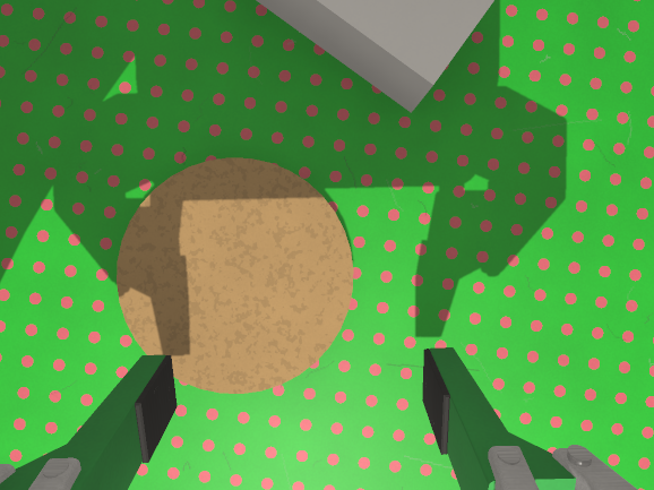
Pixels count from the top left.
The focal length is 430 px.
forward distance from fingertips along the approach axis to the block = 0.6 in
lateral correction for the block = 0.9 in right
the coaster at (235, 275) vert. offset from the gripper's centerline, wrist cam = 1.0 in up
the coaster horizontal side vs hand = Left
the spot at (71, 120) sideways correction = 3.4 in left
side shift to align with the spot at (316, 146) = 0.2 in right
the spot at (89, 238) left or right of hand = Left
